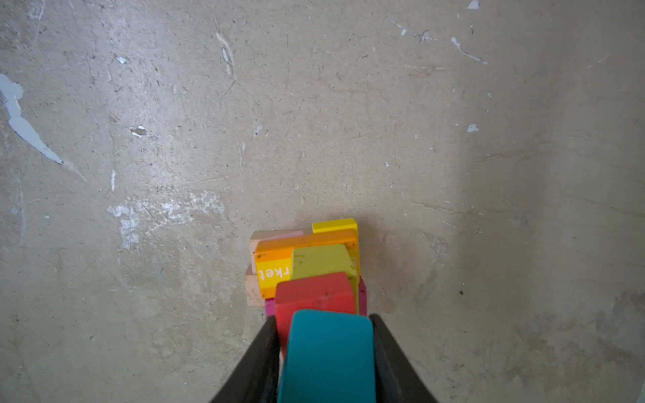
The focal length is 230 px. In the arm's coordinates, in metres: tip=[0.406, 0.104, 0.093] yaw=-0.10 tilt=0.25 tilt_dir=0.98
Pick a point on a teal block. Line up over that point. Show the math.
Teal block: pixel (328, 356)
Going straight down, the gripper lands at: (319, 329)
Error right in the picture: about 0.000 m
Error up in the picture: about 0.009 m, ignoring height (the point only appears below the landing spot because of the viewpoint)
Picture right, in the arm's axes = (cos(yaw), sin(yaw)) = (cos(-0.10), sin(-0.10)) = (0.995, -0.100)
Picture up, in the arm's axes = (-sin(yaw), cos(yaw)) = (0.100, 0.995)
Move = error right * picture right + error up * picture up = 0.000 * (0.995, -0.100) + 0.009 * (0.100, 0.995) = (0.001, 0.009) m
Goal = tip + move = (0.406, 0.104) + (0.001, 0.009) = (0.407, 0.113) m
Distance to move = sqrt(0.001^2 + 0.009^2) = 0.009 m
Already lined up (within 0.02 m)? 0.009 < 0.02, so yes
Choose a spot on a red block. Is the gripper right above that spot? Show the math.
Red block: pixel (314, 293)
Going straight down, the gripper lands at: (319, 329)
Error right in the picture: about -0.002 m
Error up in the picture: about 0.020 m
Picture right, in the arm's axes = (cos(yaw), sin(yaw)) = (cos(-0.10), sin(-0.10)) = (0.995, -0.100)
Picture up, in the arm's axes = (-sin(yaw), cos(yaw)) = (0.100, 0.995)
Move = error right * picture right + error up * picture up = -0.002 * (0.995, -0.100) + 0.020 * (0.100, 0.995) = (0.000, 0.020) m
Goal = tip + move = (0.406, 0.104) + (0.000, 0.020) = (0.406, 0.124) m
Distance to move = sqrt(0.000^2 + 0.020^2) = 0.02000 m
Lined up (within 0.02 m)? 0.02000 >= 0.02, so no
